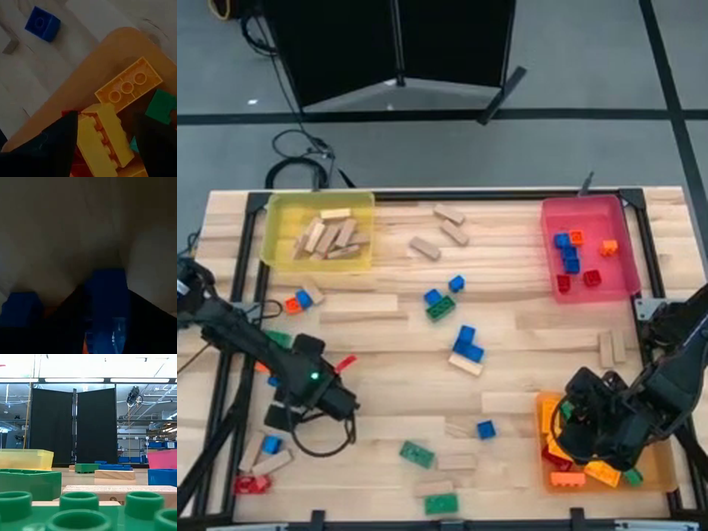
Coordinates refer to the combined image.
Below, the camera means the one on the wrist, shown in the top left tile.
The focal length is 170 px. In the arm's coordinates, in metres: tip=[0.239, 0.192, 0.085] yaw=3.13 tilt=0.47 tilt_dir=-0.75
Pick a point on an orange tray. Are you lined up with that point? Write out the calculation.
Orange tray: at (128, 37)
Going straight down, the gripper lands at: (126, 102)
Error right in the image ≈ -0.002 m
Error up in the image ≈ 0.072 m
Image right, in the arm's axes = (cos(yaw), sin(yaw)) = (cos(3.13), sin(3.13)) = (-1.000, 0.012)
Image up, in the arm's axes = (-sin(yaw), cos(yaw)) = (-0.012, -1.000)
Move = error right * image right + error up * image up = -0.002 * (-1.000, 0.012) + 0.072 * (-0.012, -1.000) = (0.001, -0.072) m
New position = tip + move = (0.239, 0.192) + (0.001, -0.072) = (0.240, 0.120) m
Length of the move = sqrt(0.001^2 + (-0.072)^2) = 0.072 m
Lined up (within 0.02 m)? 0.072 >= 0.02, so no
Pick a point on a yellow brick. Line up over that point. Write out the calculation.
Yellow brick: at (95, 149)
Going straight down, the gripper lands at: (126, 102)
Error right in the image ≈ -0.023 m
Error up in the image ≈ -0.041 m
Image right, in the arm's axes = (cos(yaw), sin(yaw)) = (cos(3.13), sin(3.13)) = (-1.000, 0.012)
Image up, in the arm's axes = (-sin(yaw), cos(yaw)) = (-0.012, -1.000)
Move = error right * image right + error up * image up = -0.023 * (-1.000, 0.012) + (-0.041) * (-0.012, -1.000) = (0.023, 0.041) m
New position = tip + move = (0.239, 0.192) + (0.023, 0.041) = (0.262, 0.233) m
Length of the move = sqrt(0.023^2 + 0.041^2) = 0.047 m
Already lined up (within 0.02 m)? 0.047 >= 0.02, so no
